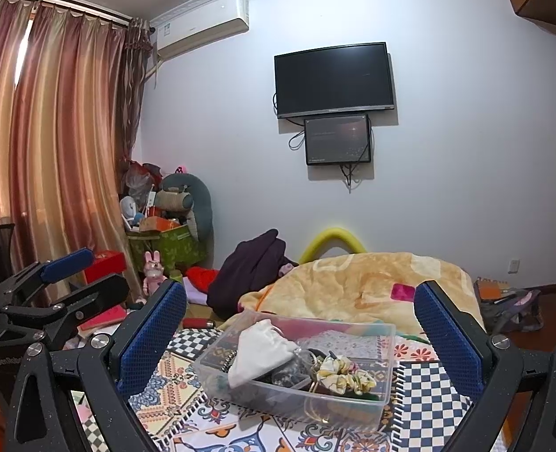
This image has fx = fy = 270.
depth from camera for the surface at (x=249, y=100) I'd say 174.7 centimeters.
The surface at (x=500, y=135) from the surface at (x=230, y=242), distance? Roughly 202.0 centimeters in a straight line.
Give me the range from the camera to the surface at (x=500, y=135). Looks like 120.0 centimeters.
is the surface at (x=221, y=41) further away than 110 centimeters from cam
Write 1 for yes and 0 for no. 1
